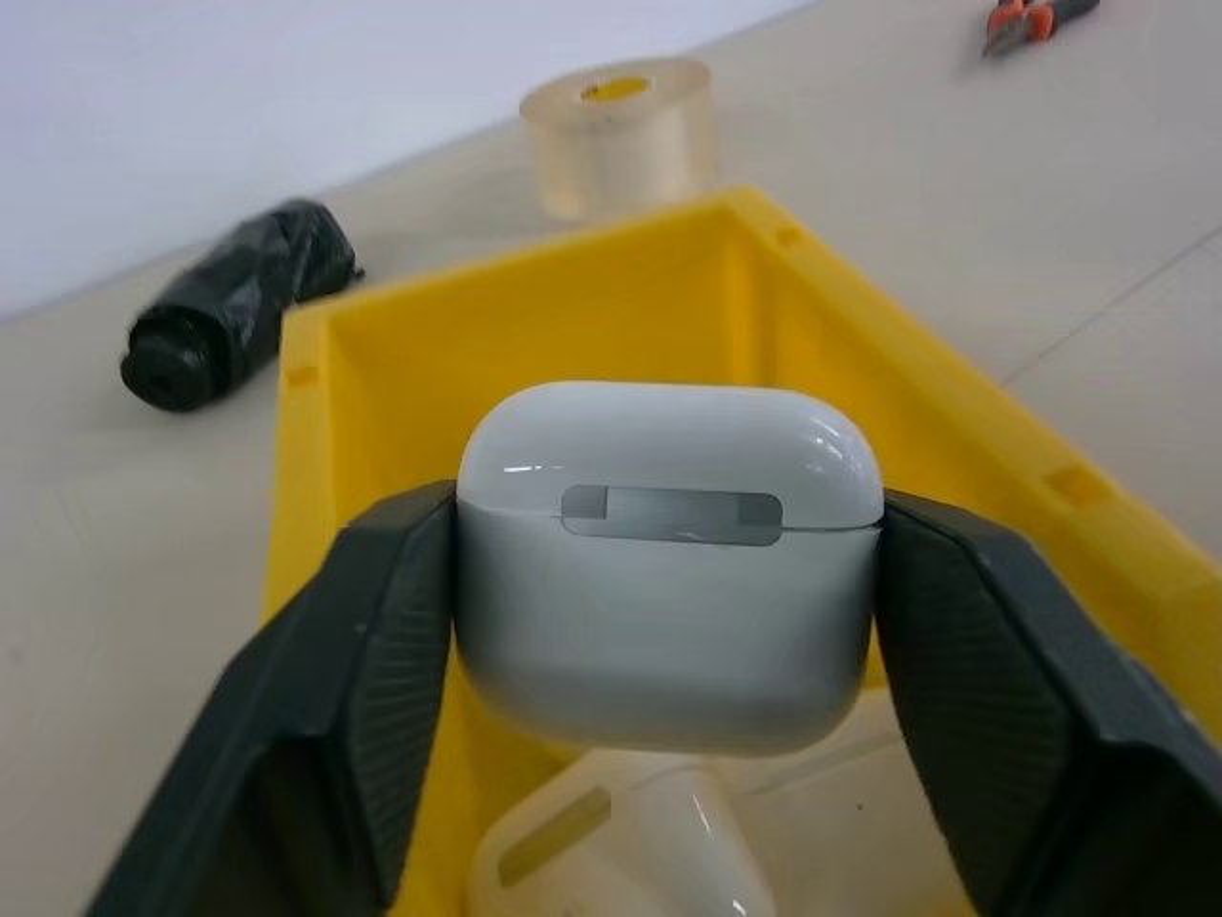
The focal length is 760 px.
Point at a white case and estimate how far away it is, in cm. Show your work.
Position in the image: (667, 566)
Edges: (458, 555), (874, 579)
Size in the image = sqrt((874 - 458)^2 + (579 - 555)^2) = 417 px
Actual size: about 4.9 cm
Distance = focal length * actual size / size in the image = 760 * 4.9 / 417 = 8.9 cm
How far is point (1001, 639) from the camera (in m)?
0.065
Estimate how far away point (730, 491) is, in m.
0.086
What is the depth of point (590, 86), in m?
0.398
